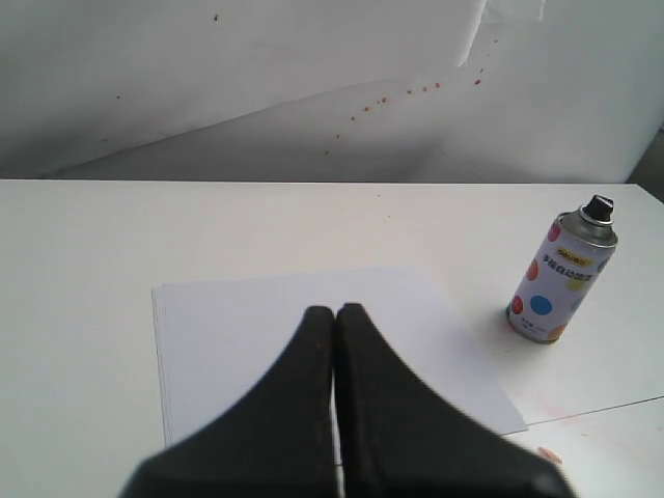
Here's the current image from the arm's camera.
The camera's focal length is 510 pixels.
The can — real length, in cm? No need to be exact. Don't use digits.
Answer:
sixteen centimetres
